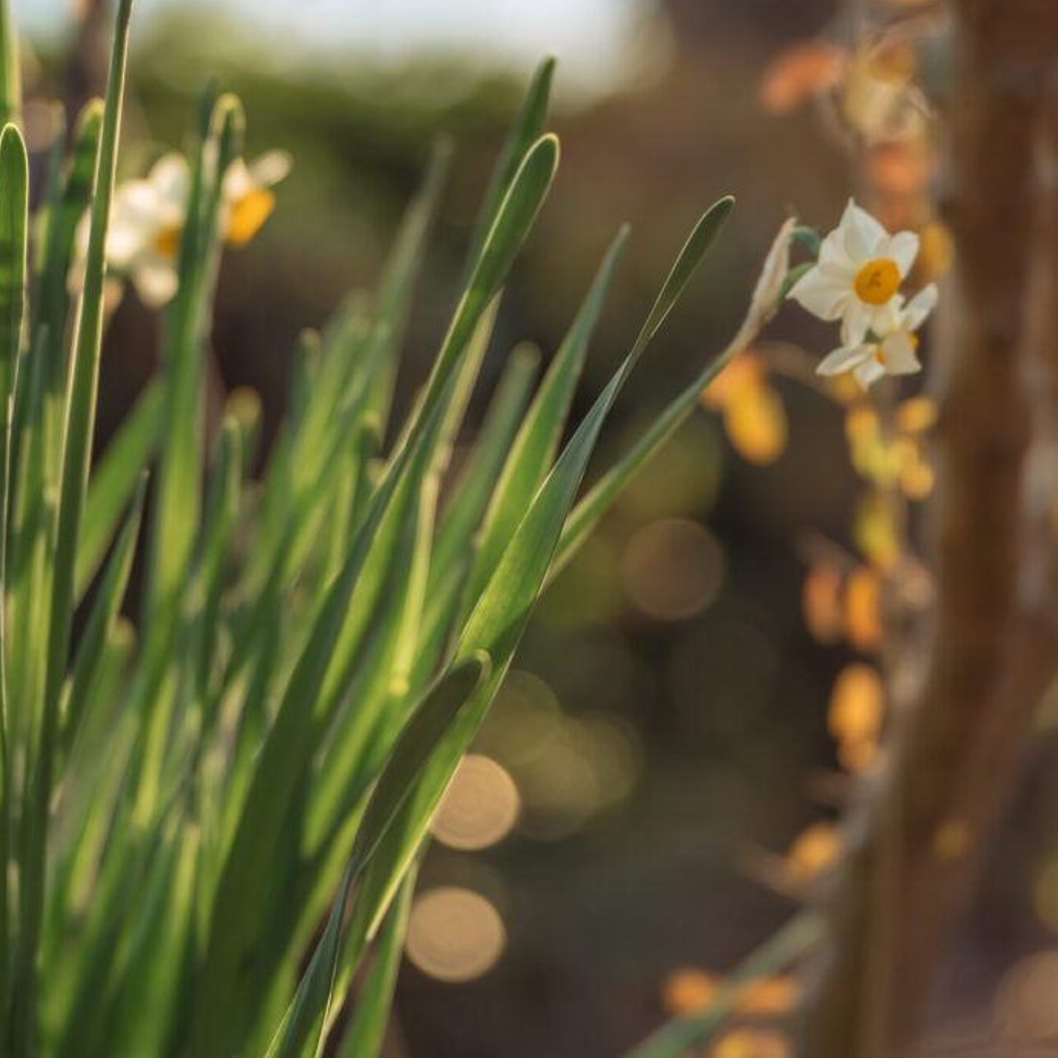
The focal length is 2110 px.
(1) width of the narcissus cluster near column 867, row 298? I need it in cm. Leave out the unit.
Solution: 4.6
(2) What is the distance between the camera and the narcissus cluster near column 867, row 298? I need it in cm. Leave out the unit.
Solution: 54.1
